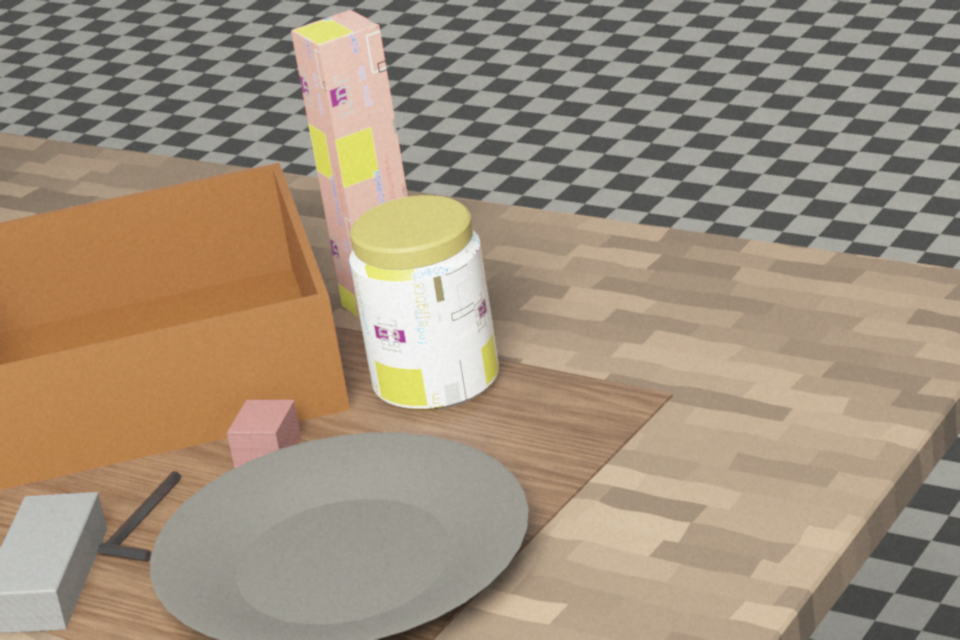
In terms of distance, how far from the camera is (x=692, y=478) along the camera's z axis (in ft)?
4.709

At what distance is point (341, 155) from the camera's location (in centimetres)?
159.3

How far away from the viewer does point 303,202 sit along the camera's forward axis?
1.835 metres

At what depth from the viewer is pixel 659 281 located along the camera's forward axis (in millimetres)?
1652

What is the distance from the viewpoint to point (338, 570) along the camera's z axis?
1.390 meters

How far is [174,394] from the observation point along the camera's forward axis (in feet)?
4.995

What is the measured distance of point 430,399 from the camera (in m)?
1.528

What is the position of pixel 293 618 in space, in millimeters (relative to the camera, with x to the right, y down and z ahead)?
(-102, 164, 1355)

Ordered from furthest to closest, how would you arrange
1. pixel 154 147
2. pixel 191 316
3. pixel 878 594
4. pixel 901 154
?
pixel 154 147, pixel 901 154, pixel 878 594, pixel 191 316

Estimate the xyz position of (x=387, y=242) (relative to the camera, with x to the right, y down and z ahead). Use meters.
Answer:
(-0.056, -0.047, 1.493)

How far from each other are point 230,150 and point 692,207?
747 mm

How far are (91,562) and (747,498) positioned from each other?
0.381 metres

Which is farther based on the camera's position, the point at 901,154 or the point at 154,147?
the point at 154,147

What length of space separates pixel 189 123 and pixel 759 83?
0.856m

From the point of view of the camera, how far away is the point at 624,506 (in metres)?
1.419

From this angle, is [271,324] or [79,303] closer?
[271,324]

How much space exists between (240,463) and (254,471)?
3.9cm
